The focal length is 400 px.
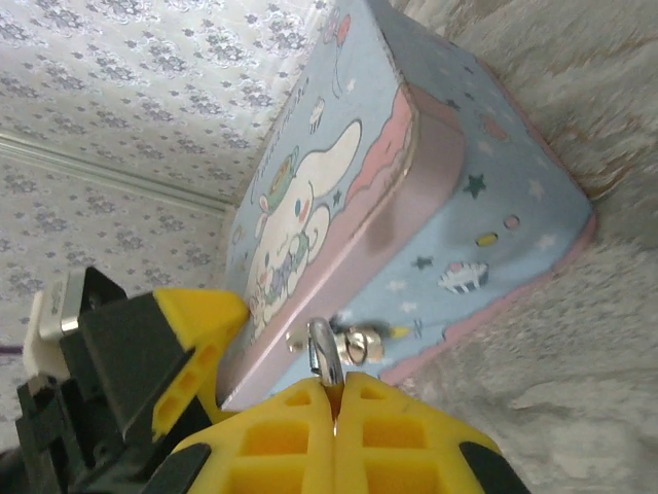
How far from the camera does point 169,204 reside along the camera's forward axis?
82.4cm

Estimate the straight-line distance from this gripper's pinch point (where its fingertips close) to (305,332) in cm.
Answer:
5.4

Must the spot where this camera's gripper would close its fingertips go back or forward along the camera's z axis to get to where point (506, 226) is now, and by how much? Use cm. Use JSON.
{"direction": "forward", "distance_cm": 1.9}

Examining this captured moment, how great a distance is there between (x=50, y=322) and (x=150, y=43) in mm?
454

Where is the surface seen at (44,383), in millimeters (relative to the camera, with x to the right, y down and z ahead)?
(-124, 59, 172)

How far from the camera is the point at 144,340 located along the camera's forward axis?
0.161 m

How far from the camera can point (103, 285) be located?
0.240 meters

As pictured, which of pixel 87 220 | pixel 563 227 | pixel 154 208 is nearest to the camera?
pixel 563 227

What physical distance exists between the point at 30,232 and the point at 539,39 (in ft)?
2.634

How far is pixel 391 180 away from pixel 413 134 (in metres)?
0.012

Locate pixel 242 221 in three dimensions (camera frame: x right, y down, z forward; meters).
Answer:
(-0.055, -0.016, 0.248)

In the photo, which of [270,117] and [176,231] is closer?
[270,117]

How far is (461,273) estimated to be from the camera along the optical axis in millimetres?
126

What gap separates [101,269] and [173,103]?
1.073ft

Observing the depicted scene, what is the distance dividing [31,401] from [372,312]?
0.147m

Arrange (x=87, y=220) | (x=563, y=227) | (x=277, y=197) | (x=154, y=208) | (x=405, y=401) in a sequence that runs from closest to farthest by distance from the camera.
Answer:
1. (x=405, y=401)
2. (x=563, y=227)
3. (x=277, y=197)
4. (x=87, y=220)
5. (x=154, y=208)

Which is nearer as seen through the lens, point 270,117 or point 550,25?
point 550,25

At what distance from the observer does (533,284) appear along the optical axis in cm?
13.9

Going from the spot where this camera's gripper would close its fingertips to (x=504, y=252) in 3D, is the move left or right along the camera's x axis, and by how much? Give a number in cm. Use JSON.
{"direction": "right", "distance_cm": 5.2}

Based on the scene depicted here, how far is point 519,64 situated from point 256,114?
0.519m

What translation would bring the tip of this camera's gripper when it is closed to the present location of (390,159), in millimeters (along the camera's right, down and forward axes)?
(14, -58, 8)

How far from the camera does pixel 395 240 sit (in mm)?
109

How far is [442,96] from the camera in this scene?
11.4 centimetres

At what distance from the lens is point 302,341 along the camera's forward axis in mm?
149

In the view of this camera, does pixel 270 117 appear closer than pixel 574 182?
No

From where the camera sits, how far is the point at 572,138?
0.464 feet

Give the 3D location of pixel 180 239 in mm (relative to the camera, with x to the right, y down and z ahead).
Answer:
(-302, -17, 808)
